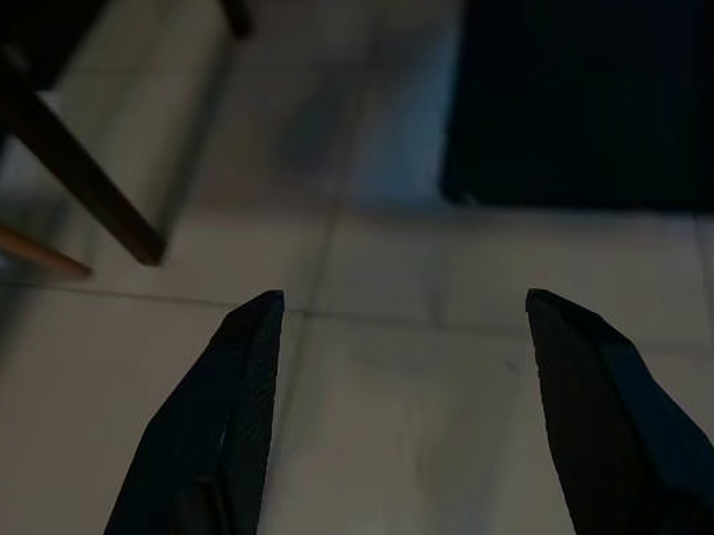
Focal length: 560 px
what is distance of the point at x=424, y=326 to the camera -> approximately 84.6 centimeters
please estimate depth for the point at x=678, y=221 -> approximately 86.8 centimeters
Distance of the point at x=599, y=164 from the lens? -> approximately 92.8 centimeters
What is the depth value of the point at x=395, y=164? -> approximately 99.9 centimeters
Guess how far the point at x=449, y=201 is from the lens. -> approximately 94.1 centimeters
